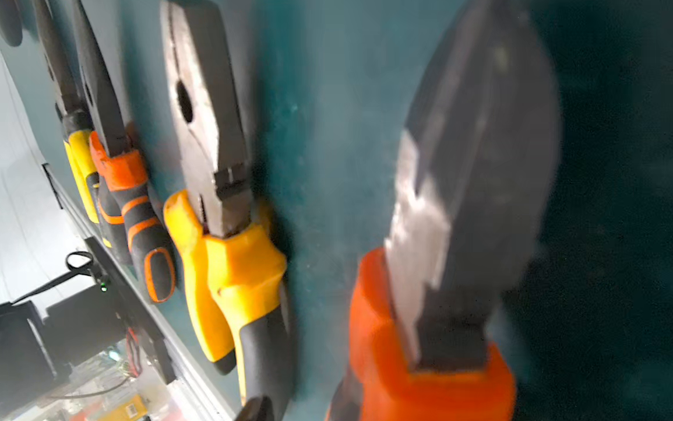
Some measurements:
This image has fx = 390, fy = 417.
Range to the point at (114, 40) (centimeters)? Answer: About 17.3 cm.
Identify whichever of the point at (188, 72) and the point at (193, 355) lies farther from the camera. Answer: The point at (193, 355).
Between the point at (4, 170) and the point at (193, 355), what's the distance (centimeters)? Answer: About 47.5 cm.
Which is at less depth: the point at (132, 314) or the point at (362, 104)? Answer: The point at (362, 104).
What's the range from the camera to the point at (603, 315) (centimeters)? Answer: About 6.1 cm.
